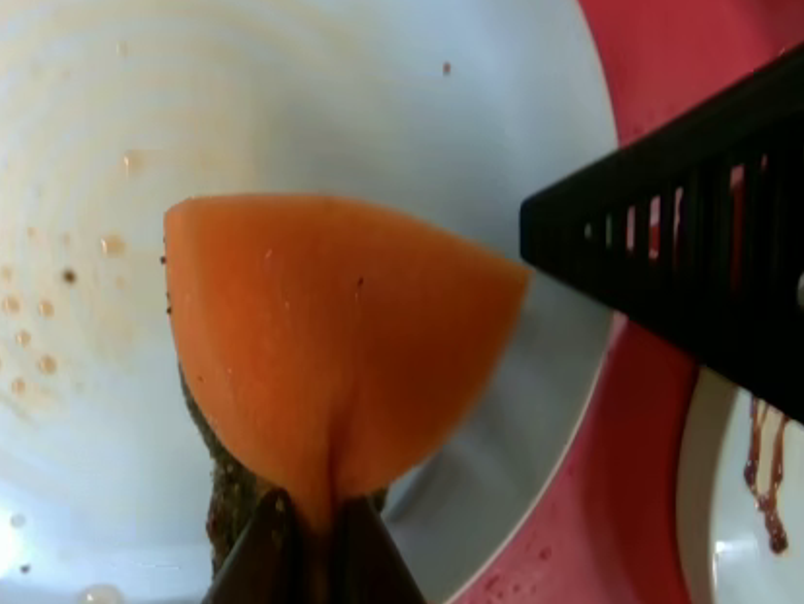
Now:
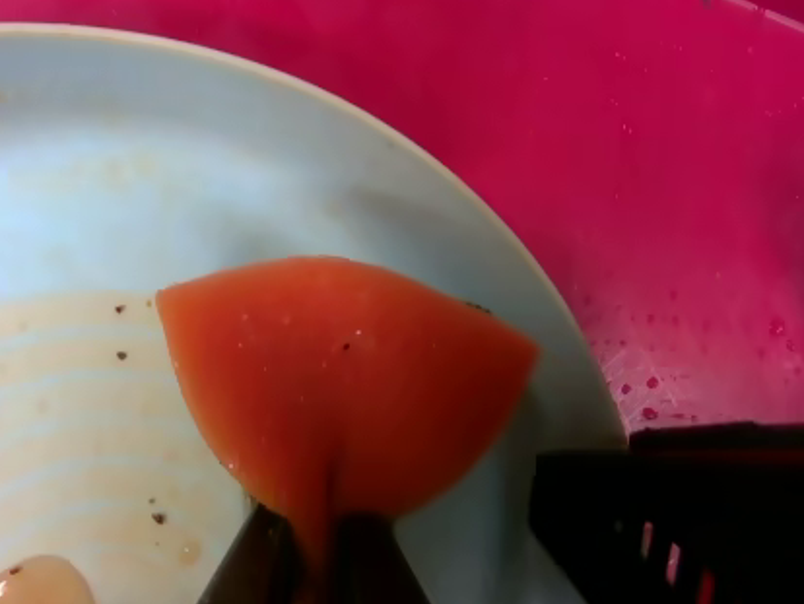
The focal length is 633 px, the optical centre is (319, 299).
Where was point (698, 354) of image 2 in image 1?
[712, 82]
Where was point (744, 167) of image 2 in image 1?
out of view
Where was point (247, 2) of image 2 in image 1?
out of view
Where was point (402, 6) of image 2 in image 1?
out of view
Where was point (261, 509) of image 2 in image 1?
on the gripper
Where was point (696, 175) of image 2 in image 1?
out of view
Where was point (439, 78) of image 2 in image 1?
out of view
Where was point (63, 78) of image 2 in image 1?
out of view
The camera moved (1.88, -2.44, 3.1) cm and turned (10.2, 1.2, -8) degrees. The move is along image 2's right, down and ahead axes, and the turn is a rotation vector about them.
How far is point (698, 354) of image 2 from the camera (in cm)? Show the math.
Match in image 1: (712, 82)
Lens distortion: small
Without the rotation = (712, 82) rotated by (-10.2, -1.2, 8) degrees = (698, 256)
Parallax in y = 256 − 354 = -98 px
Pixels from centre = 256 − 299 = -43 px
Depth = (focal length × move down − pixels from centre × move ahead) ÷ parallax = (633 × (-2.44) − (-43) × 3.1) ÷ (-98) = (-1544.52 − (-133.3)) ÷ (-98) = -1411.22 ÷ (-98) = 14.4 cm
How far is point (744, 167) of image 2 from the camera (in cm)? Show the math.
Match in image 1: out of view, so can't triangulate
Depth ≈ 14.4 cm
